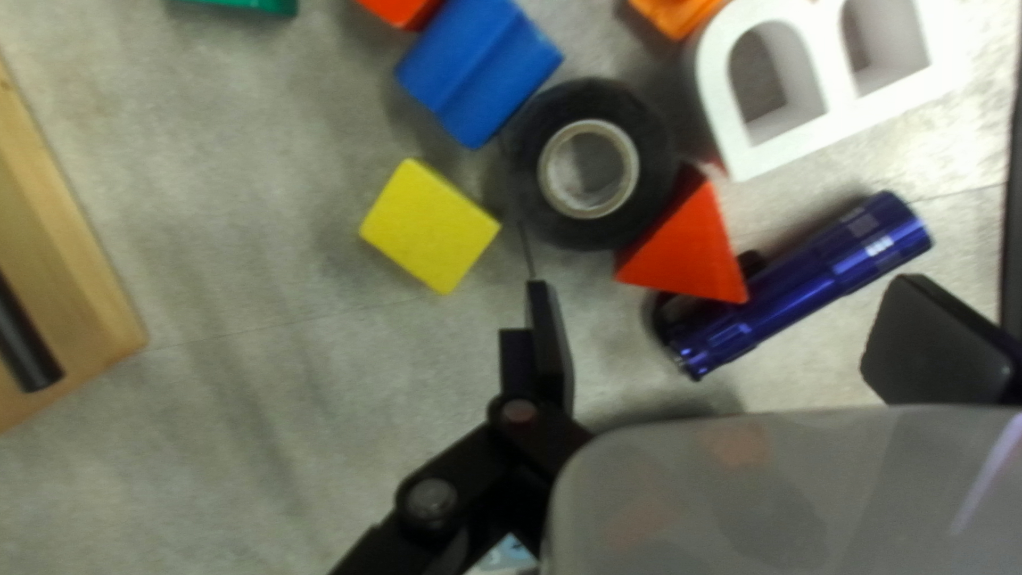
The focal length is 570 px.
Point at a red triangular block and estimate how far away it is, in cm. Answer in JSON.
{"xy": [679, 262], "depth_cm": 18.2}
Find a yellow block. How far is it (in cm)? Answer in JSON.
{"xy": [427, 226], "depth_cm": 19.8}
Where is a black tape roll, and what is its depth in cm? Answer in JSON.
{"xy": [598, 218], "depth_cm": 19.0}
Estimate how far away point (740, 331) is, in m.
0.205
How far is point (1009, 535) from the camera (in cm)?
6.5
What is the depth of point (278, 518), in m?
0.305
